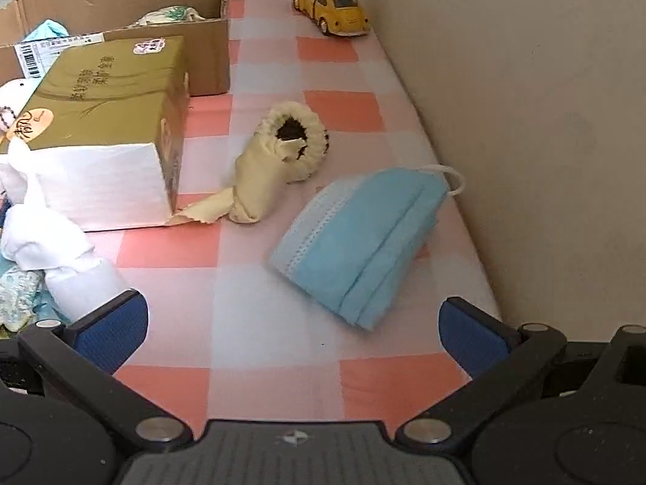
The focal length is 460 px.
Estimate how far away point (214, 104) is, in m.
0.341
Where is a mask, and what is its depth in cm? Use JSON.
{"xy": [352, 244], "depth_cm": 20.2}
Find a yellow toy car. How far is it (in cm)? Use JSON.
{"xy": [329, 4], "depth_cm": 43.3}
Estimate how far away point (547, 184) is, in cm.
18.5
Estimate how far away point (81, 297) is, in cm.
18.4
